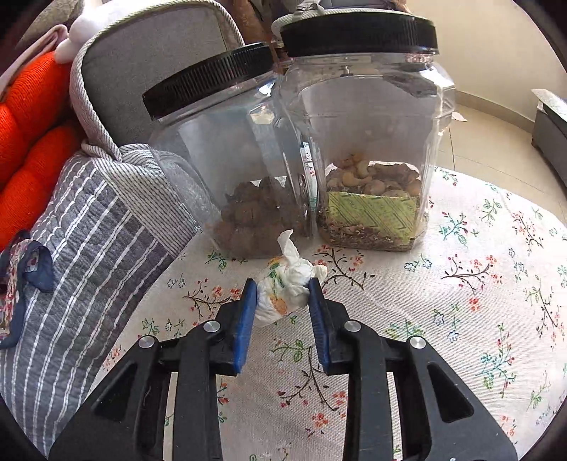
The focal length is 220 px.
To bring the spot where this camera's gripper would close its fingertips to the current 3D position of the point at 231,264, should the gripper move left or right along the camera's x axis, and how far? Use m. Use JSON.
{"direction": "left", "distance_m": 0.047}

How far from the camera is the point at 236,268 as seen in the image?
0.603 ft

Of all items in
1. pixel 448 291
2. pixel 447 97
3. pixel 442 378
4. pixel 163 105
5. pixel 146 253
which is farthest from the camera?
pixel 146 253

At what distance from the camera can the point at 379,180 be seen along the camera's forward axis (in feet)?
0.411

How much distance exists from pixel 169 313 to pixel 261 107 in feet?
0.588

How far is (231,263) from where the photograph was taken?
0.188 m

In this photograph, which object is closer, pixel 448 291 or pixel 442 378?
pixel 442 378

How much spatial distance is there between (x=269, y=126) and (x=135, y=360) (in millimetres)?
127

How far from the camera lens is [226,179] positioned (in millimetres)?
134

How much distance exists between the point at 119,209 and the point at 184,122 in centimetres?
12.0

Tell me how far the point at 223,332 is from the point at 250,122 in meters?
0.102

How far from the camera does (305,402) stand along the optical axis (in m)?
0.104

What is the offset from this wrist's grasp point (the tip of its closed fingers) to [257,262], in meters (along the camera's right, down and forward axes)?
(-0.023, -0.011, 0.053)

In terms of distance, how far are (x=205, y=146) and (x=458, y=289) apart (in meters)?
0.194

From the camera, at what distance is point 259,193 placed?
5.72 inches

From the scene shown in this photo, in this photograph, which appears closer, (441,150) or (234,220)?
(234,220)

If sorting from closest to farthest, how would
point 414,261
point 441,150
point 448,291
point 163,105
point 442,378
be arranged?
point 442,378 < point 163,105 < point 448,291 < point 414,261 < point 441,150

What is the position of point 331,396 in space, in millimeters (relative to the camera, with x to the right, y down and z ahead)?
(29, 100, 103)

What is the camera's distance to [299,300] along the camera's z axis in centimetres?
11.8

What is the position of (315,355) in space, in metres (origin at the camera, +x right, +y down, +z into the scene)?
(0.021, 0.079, 0.124)

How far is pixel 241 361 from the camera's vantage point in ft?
0.227

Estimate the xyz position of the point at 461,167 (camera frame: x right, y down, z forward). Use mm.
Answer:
(591, -215, 523)

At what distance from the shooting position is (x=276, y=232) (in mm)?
169

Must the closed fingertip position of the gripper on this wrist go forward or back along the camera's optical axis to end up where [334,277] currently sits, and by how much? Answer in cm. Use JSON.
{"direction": "forward", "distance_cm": 2.5}

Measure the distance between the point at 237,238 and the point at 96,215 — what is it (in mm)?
137

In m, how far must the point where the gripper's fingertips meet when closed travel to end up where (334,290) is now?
0.040

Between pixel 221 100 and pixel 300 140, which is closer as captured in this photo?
pixel 221 100
